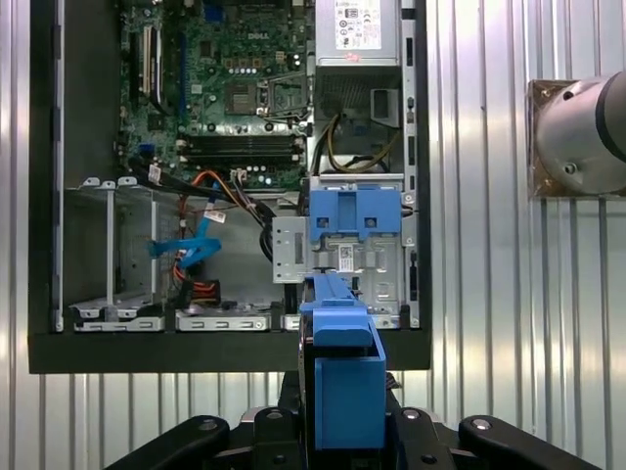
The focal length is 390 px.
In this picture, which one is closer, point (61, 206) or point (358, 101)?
point (61, 206)

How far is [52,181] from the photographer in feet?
1.139

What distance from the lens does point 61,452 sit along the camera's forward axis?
514 mm

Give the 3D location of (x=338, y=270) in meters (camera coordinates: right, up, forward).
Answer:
(0.026, -0.028, 0.354)

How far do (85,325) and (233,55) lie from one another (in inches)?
14.60

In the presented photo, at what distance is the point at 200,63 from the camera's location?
50.6 cm

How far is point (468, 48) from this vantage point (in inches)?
20.86

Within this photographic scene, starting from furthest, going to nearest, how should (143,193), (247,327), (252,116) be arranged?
(252,116), (143,193), (247,327)

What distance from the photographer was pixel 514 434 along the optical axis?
103mm

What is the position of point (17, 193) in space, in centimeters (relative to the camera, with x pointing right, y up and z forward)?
(-39.7, 6.2, 51.8)

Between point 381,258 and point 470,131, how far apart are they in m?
0.284

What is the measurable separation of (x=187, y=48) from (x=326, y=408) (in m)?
0.525

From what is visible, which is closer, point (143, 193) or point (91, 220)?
point (143, 193)

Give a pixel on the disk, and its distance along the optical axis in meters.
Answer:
(342, 361), 0.110 meters

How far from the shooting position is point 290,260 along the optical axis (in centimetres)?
35.5

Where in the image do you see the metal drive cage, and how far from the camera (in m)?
(381, 269), 0.355 m

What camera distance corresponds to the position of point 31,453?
1.686 ft

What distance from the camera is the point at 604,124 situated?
42.0 cm

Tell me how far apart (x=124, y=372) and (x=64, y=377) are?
0.250 meters
